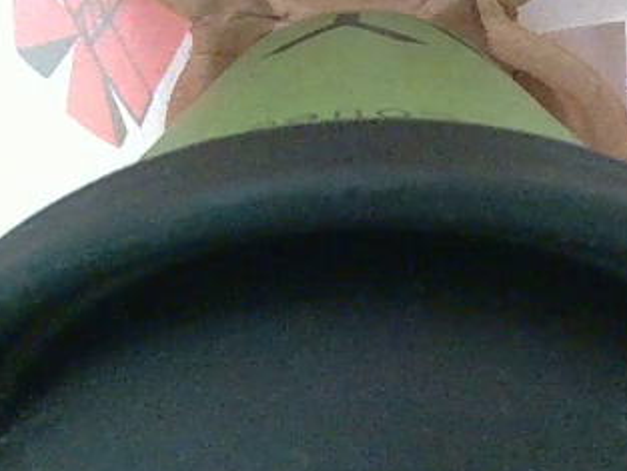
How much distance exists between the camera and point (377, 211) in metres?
0.064

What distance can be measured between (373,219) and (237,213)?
0.037ft

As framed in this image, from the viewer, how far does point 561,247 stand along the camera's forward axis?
0.068 m

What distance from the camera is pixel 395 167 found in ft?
0.208

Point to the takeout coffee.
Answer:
(353,99)

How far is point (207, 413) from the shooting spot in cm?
6.2

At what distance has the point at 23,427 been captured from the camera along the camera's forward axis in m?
0.076

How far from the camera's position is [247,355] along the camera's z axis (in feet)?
0.213

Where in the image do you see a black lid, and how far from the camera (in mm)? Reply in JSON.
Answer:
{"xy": [369, 323], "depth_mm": 65}

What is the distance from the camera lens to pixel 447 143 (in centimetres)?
6.6

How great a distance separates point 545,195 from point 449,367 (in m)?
0.016

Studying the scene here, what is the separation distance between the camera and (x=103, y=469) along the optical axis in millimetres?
64

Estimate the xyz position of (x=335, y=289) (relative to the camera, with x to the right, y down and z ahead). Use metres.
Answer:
(0.002, 0.005, 0.067)

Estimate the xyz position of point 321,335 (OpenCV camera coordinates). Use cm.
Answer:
(0.1, 0.8, 6.4)
